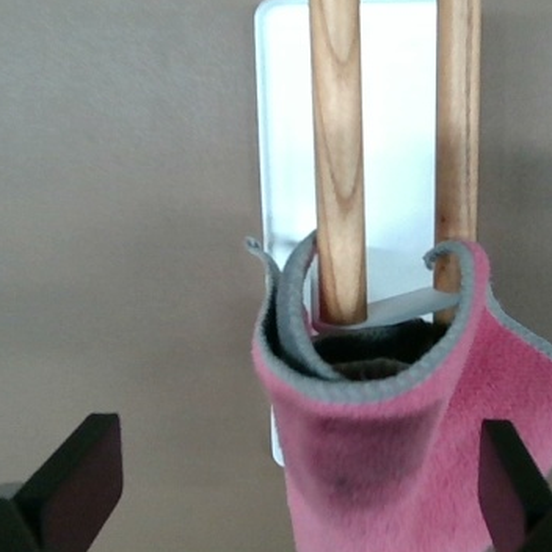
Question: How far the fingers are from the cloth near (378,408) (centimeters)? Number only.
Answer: 3.2

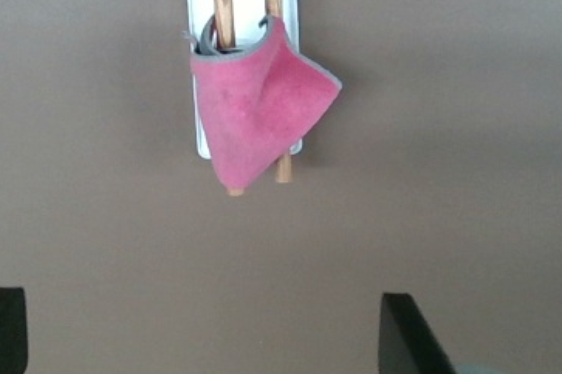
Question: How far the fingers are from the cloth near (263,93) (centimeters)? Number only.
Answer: 31.7

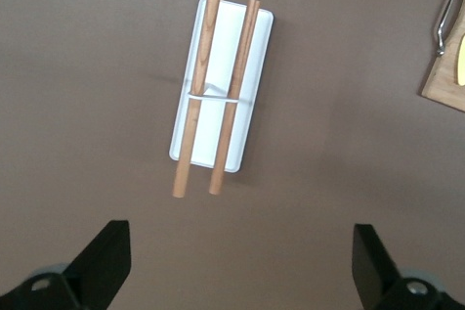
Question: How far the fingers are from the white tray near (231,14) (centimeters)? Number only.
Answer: 40.3

